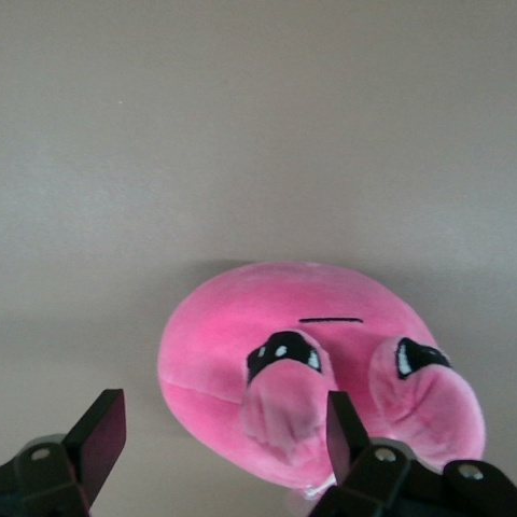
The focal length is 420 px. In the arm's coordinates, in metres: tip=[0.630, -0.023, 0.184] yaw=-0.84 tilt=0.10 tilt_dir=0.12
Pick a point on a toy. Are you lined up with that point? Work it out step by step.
Toy: pixel (318, 372)
Going straight down, the gripper lands at: (226, 374)
Gap right in the image ≈ 0.043 m
Gap up in the image ≈ 0.012 m
Image right, in the arm's axes = (cos(yaw), sin(yaw)) = (cos(-0.84), sin(-0.84)) = (0.667, -0.745)
Image up, in the arm's axes = (-sin(yaw), cos(yaw)) = (0.745, 0.667)
Move = gap right · image right + gap up · image up = 0.043 · (0.667, -0.745) + 0.012 · (0.745, 0.667) = (0.038, -0.024) m
New position = tip + move = (0.630, -0.023) + (0.038, -0.024) = (0.668, -0.047) m
Distance to move = √(0.038² + (-0.024)²) = 0.045 m
Lined up (within 0.02 m)? 0.045 ≥ 0.02, so no
